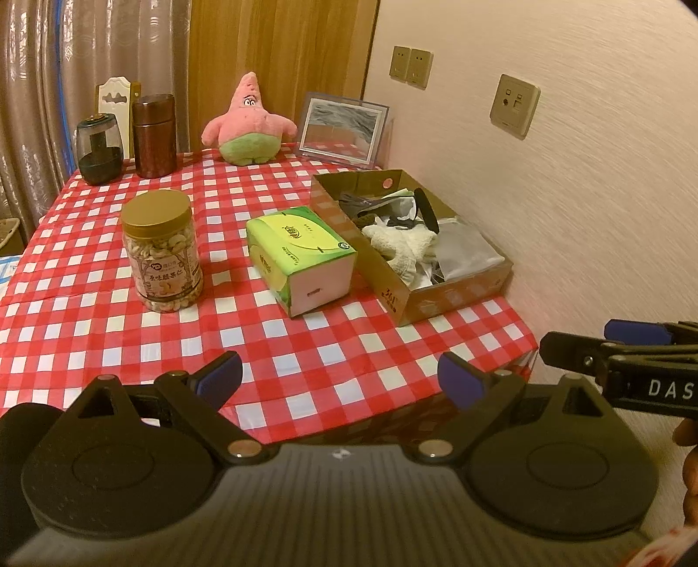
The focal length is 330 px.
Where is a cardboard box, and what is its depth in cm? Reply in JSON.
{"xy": [301, 258], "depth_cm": 37.7}
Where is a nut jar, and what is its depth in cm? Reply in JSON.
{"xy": [156, 219], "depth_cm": 32.6}
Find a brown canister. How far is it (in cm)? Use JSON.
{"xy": [153, 113], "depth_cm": 58.4}
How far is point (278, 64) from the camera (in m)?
0.733
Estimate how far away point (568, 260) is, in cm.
37.8
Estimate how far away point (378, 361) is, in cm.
37.9
